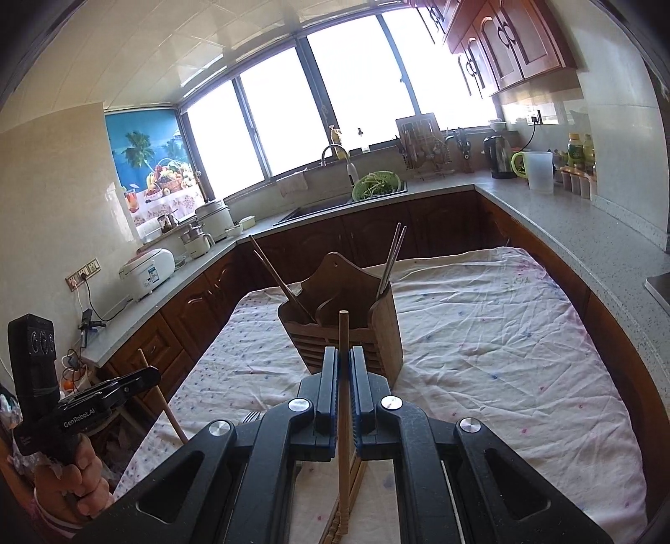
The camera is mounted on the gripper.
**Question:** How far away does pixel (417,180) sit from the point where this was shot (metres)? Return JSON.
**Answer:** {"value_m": 1.427}

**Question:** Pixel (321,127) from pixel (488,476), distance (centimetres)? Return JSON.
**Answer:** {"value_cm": 214.3}

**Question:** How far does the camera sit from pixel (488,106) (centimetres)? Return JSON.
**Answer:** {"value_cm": 131.2}

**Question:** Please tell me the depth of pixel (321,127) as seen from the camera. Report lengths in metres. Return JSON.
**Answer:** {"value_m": 1.736}

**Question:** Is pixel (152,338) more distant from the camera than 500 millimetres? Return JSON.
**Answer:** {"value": true}

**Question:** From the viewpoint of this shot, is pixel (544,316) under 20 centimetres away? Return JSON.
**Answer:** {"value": false}

